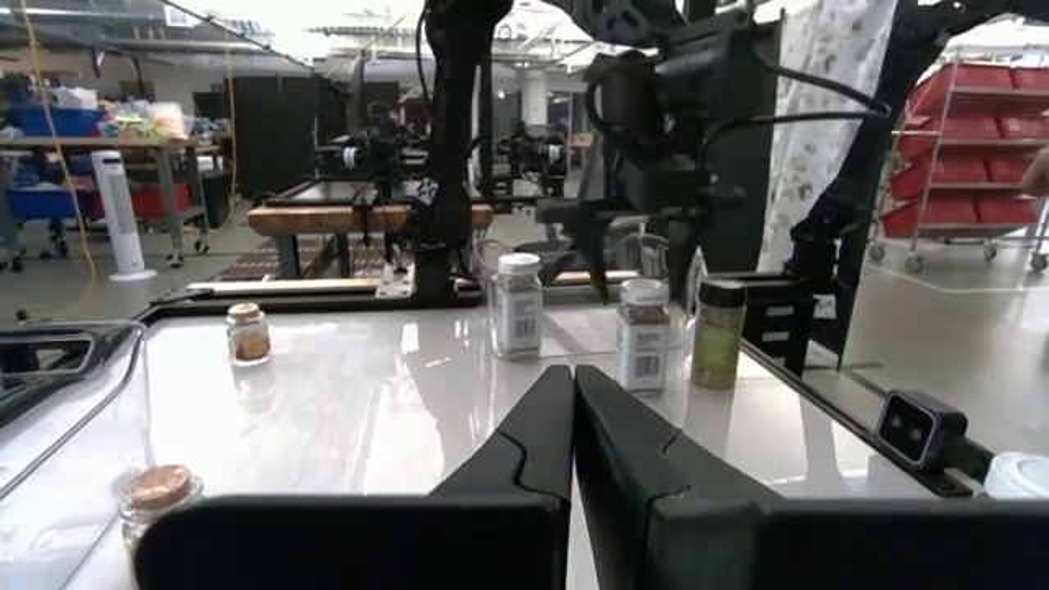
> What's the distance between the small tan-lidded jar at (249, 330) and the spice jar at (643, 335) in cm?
42
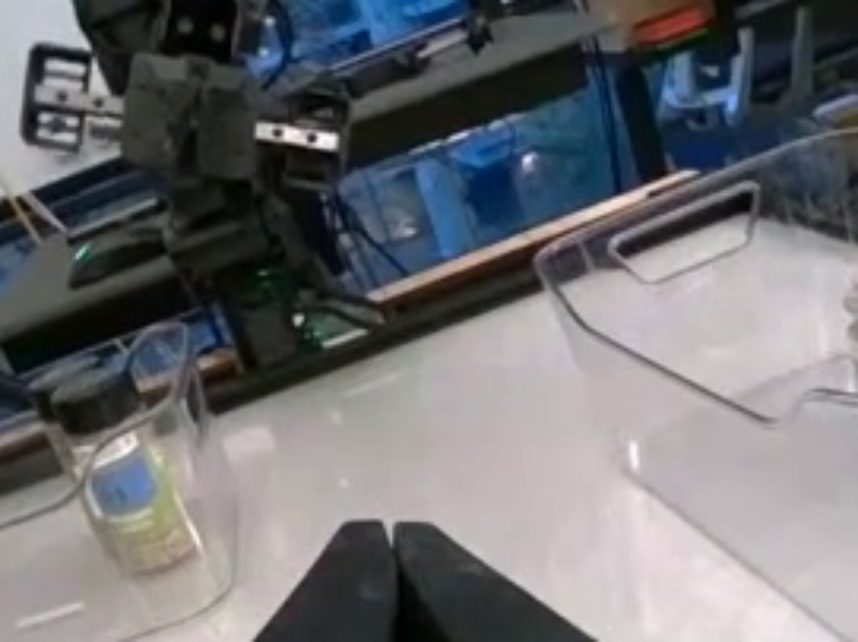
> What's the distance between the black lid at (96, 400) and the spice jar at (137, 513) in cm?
6
